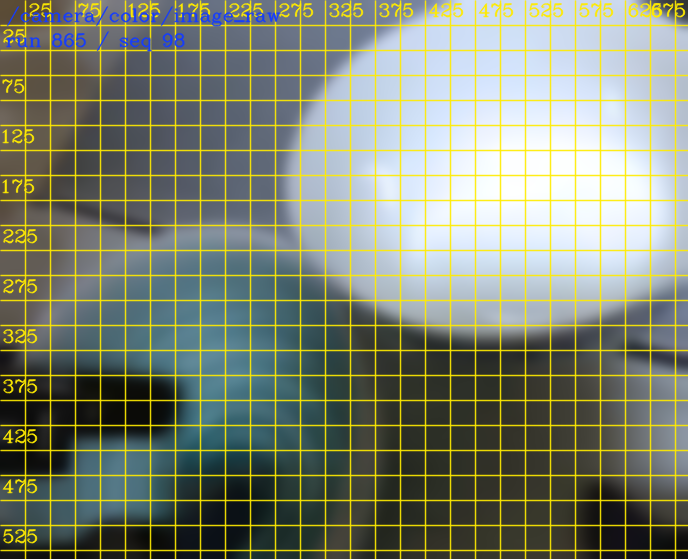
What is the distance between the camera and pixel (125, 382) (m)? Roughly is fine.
0.17 m
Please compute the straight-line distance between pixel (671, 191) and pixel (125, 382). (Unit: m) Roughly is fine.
0.16 m
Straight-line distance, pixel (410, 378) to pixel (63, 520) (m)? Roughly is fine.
0.11 m
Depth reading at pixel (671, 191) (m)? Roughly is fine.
0.16 m
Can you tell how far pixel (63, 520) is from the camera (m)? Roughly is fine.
0.17 m
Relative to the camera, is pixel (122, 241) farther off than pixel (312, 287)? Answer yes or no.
Yes
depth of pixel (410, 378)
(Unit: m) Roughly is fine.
0.19 m
